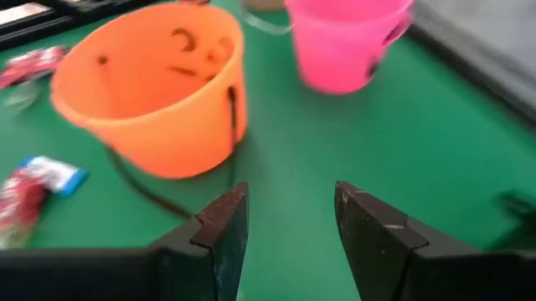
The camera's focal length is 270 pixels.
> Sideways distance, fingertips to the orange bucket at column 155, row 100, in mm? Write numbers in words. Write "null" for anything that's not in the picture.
left: one hundred sixty-five millimetres
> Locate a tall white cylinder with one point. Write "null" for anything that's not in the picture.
null
